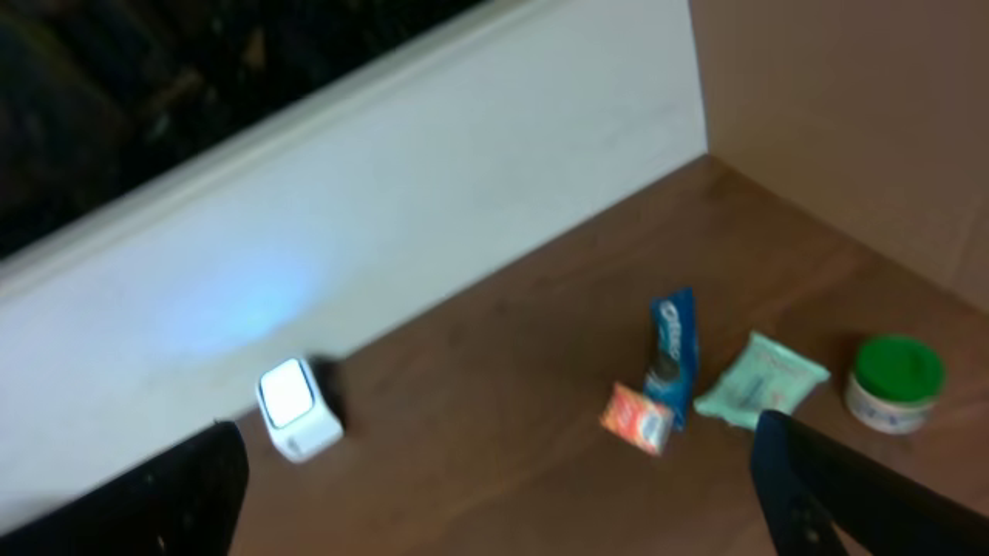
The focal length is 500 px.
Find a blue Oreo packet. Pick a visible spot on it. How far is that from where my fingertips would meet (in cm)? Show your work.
Where the fingertips would meet: at (488, 460), depth ≈ 9.5 cm
Blue Oreo packet: at (671, 377), depth ≈ 59.5 cm
Ahead = object depth - fingertip depth = 59.5 - 9.5 = 50.0 cm
Right of the fingertips ≈ 21.6 cm
Down from the fingertips ≈ 8.6 cm
Straight-line distance = √(ahead² + right² + down²) = √(50.0² + 21.6² + 8.6²) = 55.1 cm
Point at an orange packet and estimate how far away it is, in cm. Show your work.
Pixel: (637, 417)
Opposite edges: (609, 406), (667, 435)
Apparent span = √((667 - 609)² + (435 - 406)²) = 65 px
Real span ≈ 7.0 cm
Distance = focal length · real span / apparent span = 500 · 7.0 / 65 = 53.8 cm
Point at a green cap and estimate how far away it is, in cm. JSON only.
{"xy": [898, 365], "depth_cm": 48.4}
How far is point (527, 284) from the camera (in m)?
0.82
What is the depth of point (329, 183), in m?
0.67
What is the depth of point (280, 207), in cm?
66.0
